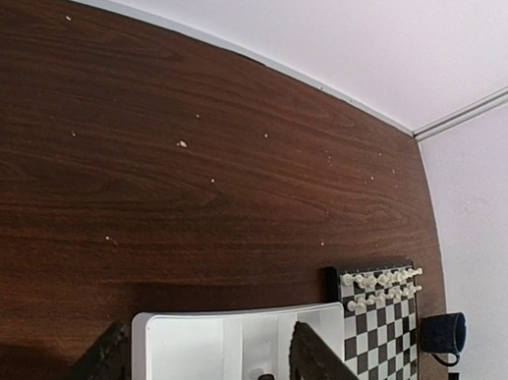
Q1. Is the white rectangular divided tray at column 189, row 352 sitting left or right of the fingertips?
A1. Left

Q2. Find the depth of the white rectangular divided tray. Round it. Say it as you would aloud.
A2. Twelve inches

